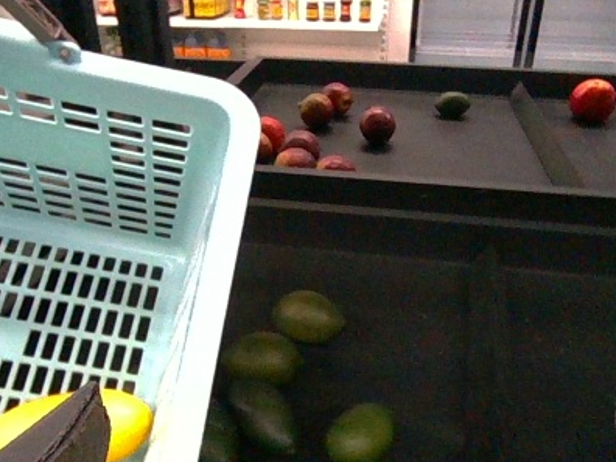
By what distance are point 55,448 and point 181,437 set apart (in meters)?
0.24

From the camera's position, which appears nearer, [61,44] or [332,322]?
[61,44]

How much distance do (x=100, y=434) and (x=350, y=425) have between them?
492mm

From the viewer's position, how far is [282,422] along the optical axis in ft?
1.77

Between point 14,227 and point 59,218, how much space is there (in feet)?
0.14

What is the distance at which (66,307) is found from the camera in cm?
51.4

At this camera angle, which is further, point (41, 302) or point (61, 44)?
point (41, 302)

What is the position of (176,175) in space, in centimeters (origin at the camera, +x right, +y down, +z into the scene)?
(-9.6, -4.0, 45.2)

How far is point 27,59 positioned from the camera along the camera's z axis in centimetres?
37.9

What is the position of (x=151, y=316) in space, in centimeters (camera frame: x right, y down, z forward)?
(-13.2, 7.2, 51.7)

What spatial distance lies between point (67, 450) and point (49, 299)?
46.6cm

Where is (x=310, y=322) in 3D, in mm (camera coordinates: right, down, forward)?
(2, 98, 657)

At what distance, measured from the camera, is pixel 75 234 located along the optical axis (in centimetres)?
53.1

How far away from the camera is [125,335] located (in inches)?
20.32

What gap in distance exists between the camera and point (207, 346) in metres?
0.33

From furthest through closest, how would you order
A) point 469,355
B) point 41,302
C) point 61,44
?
1. point 469,355
2. point 41,302
3. point 61,44

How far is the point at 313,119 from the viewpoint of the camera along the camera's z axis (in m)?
1.03

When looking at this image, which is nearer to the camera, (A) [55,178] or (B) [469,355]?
(A) [55,178]

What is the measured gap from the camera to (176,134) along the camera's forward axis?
0.42 metres

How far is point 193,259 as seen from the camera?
0.48 metres

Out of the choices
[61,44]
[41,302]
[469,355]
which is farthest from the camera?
[469,355]

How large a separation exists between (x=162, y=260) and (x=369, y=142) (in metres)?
0.55

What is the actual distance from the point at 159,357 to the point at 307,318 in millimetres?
197
